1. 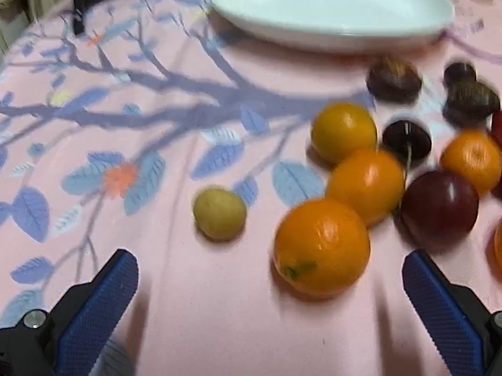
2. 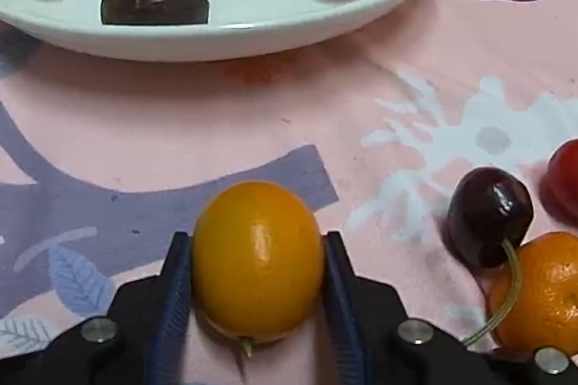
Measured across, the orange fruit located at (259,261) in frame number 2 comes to 1.2 in.
